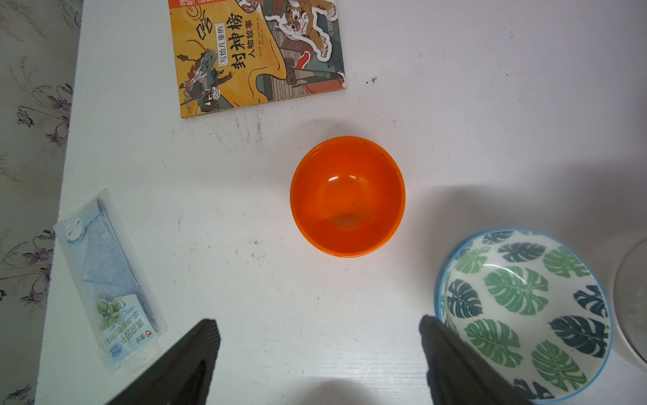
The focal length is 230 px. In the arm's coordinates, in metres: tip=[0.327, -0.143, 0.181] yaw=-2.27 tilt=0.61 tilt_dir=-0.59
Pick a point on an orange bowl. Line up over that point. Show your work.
Orange bowl: at (347, 196)
Going straight down, the gripper lands at: (331, 267)
Gap right in the image ≈ 0.021 m
Gap up in the image ≈ 0.076 m
Image right, in the arm's axes = (cos(yaw), sin(yaw)) = (cos(-2.27), sin(-2.27)) = (-0.644, -0.765)
Image up, in the arm's axes = (-sin(yaw), cos(yaw)) = (0.765, -0.644)
Move = gap right × image right + gap up × image up = 0.021 × (-0.644, -0.765) + 0.076 × (0.765, -0.644) = (0.045, -0.065) m
Target = tip + move = (0.327, -0.143) + (0.045, -0.065) = (0.372, -0.208) m
Length of the move = √(0.045² + (-0.065)²) = 0.079 m
Lined up before the move (within 0.02 m)? 0.079 ≥ 0.02, so no
